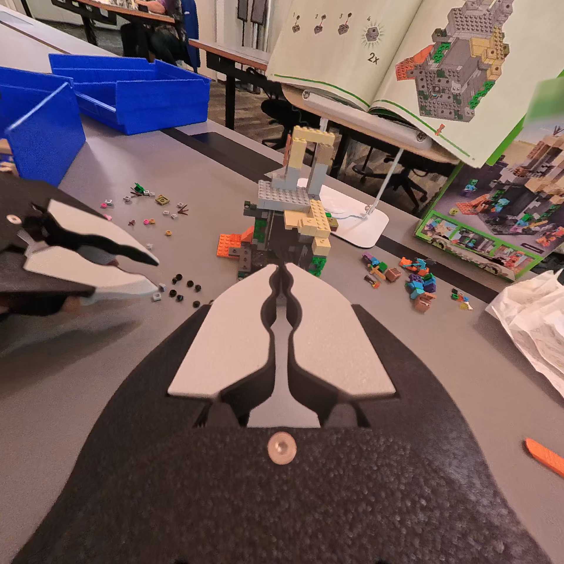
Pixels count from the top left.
- How far does the camera sit from the set box at (494, 219)? A rough figure will do.
- 40 cm
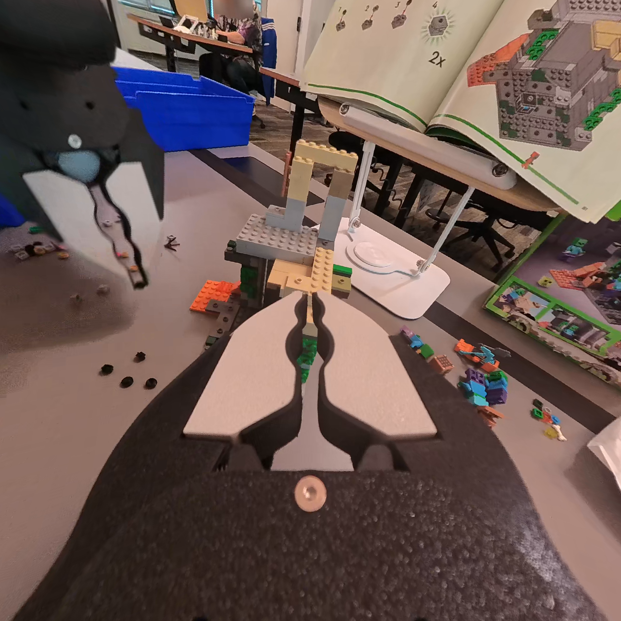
- How far does the camera sit from the orange plate at (215, 292)? A rough figure will do.
- 29 cm
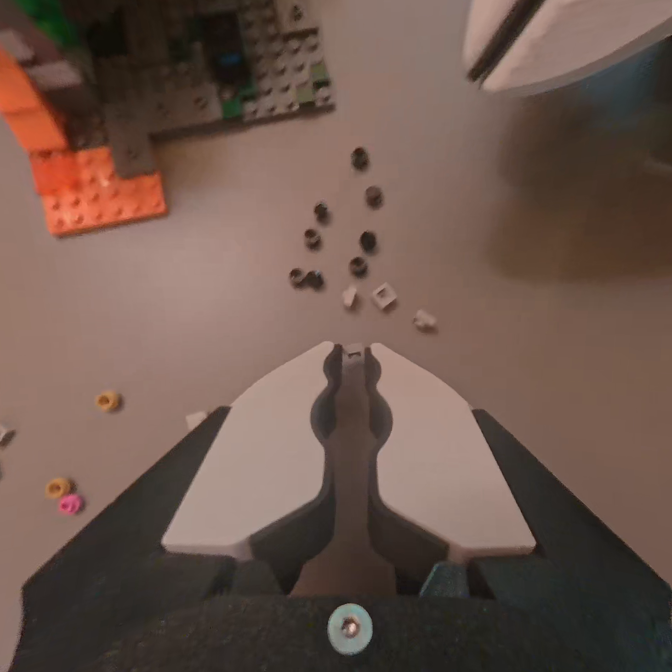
- How far does the camera sit from the spot at (128, 552)? A rough figure will do.
- 6 cm
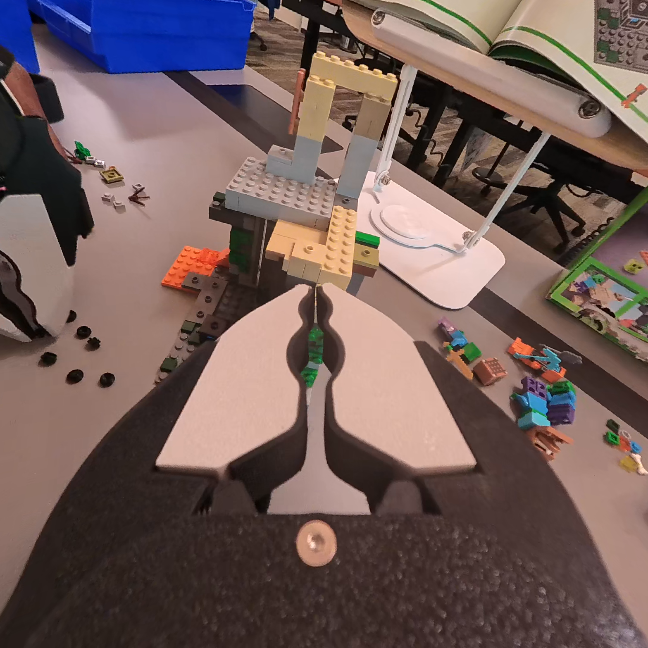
- How far does the camera sit from the spot at (348, 341)? A rough figure will do.
- 10 cm
